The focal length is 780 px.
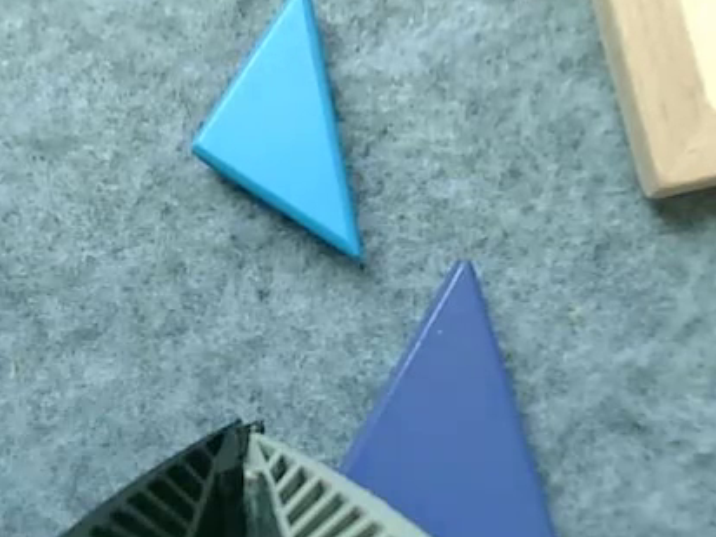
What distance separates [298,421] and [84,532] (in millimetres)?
46

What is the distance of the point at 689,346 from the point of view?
127mm

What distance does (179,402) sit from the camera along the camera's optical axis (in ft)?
0.443

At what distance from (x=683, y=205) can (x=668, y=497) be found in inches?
1.80

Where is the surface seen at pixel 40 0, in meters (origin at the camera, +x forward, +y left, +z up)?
(0.147, 0.060, 0.050)

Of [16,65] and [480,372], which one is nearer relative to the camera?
[480,372]

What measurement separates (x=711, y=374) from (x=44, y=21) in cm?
13.1

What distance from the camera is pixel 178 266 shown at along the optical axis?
138 mm

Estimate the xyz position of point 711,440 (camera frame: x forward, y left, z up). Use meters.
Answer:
(0.125, -0.054, -0.027)

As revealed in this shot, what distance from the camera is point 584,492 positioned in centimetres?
12.6

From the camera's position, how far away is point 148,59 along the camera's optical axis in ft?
0.470

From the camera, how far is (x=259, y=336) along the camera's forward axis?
135mm

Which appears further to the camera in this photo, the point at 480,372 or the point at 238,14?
the point at 238,14

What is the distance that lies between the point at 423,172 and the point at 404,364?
0.033m

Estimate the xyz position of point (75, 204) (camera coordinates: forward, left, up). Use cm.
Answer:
(14.2, 5.2, 1.2)

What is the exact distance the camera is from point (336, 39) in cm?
14.0

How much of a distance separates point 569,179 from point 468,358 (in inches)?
1.37

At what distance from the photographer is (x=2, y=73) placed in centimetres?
14.7

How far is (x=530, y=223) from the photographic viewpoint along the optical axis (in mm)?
132

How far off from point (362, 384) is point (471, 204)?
35 mm
